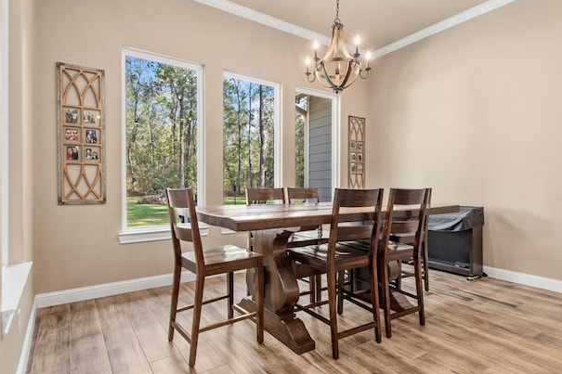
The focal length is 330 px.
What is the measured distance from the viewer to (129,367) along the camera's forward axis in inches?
70.0

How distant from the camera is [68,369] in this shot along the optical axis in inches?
69.3

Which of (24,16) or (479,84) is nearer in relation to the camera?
(24,16)

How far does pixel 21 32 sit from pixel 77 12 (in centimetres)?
95

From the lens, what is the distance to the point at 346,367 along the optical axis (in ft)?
5.86

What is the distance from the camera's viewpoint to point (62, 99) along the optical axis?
2732 millimetres

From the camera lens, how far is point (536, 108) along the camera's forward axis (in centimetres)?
327

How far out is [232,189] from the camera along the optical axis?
12.3 ft

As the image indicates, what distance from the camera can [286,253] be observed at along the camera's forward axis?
6.98 feet

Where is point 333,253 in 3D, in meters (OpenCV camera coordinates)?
(0.30, 0.39, 1.89)

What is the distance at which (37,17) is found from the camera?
8.67 feet

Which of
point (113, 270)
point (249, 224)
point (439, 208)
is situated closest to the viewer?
point (249, 224)

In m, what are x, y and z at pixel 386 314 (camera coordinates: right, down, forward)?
(0.68, 0.81, 2.08)

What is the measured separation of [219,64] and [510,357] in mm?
3514

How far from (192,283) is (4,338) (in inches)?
81.9

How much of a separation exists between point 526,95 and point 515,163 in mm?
700

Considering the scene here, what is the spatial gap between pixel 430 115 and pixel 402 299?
2653 millimetres

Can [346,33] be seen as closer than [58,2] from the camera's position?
No

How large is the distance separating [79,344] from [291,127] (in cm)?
310

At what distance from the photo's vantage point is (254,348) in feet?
6.50

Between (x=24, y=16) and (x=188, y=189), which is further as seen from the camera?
(x=24, y=16)

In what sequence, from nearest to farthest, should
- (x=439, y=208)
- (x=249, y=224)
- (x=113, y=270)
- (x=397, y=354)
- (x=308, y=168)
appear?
1. (x=249, y=224)
2. (x=397, y=354)
3. (x=439, y=208)
4. (x=113, y=270)
5. (x=308, y=168)

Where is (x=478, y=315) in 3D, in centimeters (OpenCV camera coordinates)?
(152, 99, 251)
